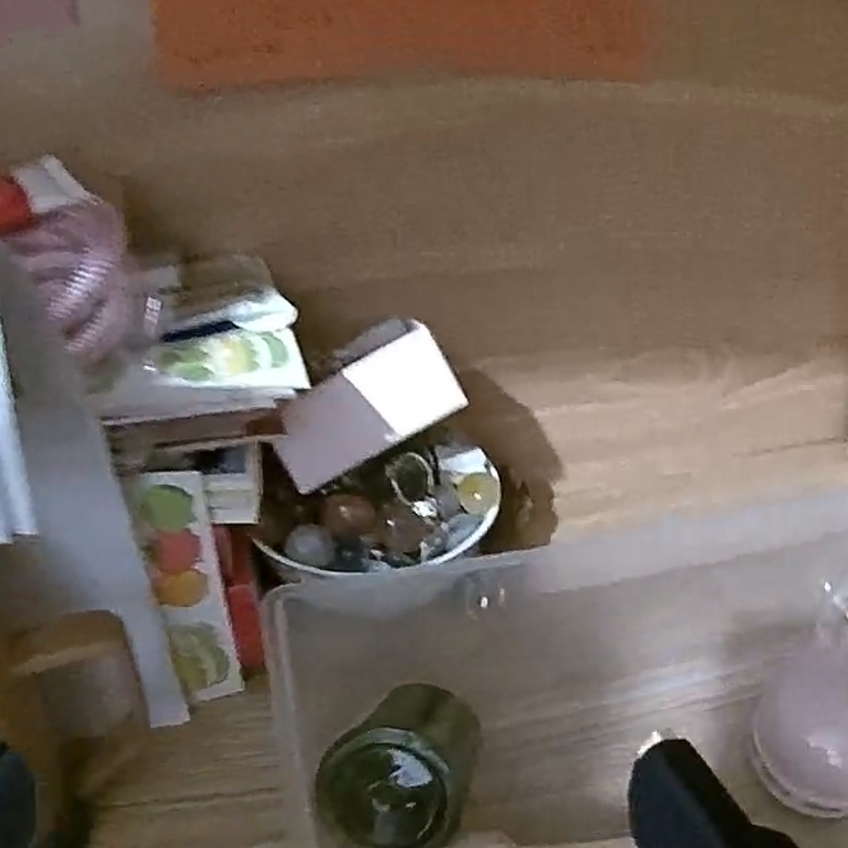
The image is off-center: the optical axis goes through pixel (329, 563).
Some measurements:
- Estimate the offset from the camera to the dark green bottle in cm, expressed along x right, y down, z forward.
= (1.8, 6.4, 20.1)
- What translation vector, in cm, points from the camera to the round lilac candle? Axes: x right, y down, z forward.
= (17.1, 7.1, 22.1)
